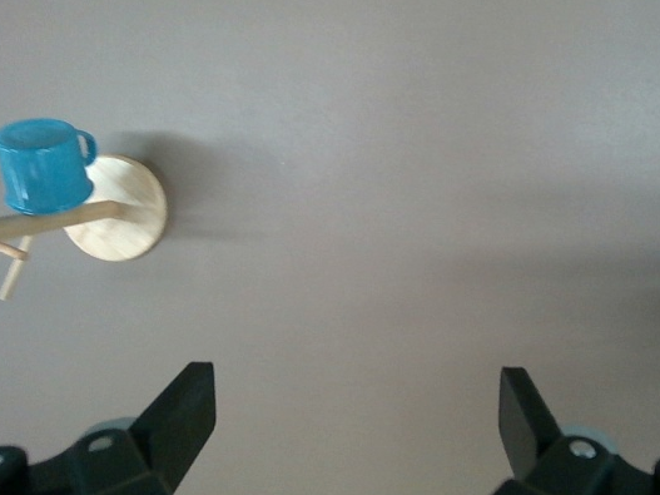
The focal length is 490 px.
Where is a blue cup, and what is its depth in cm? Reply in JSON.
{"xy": [43, 158], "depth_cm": 43.5}
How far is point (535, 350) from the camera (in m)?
0.605
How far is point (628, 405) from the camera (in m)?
0.610
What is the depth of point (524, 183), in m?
0.582
